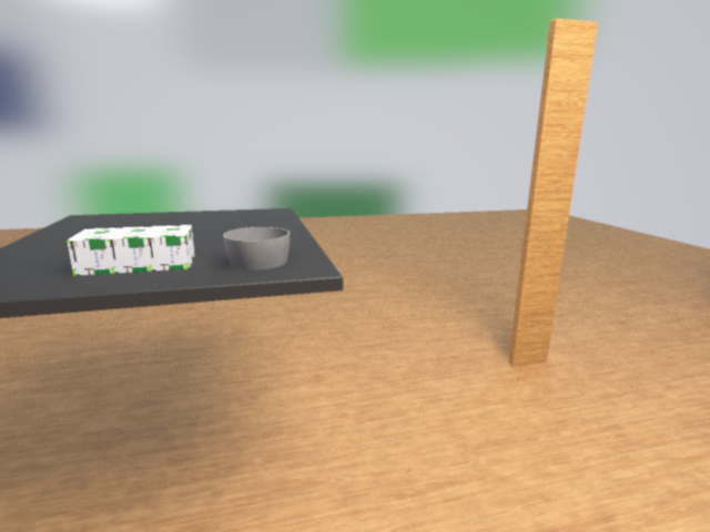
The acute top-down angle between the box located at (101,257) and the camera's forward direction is 76°.
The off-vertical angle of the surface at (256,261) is 10°.
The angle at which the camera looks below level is 17°.
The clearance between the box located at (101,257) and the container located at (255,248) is 7 centimetres.
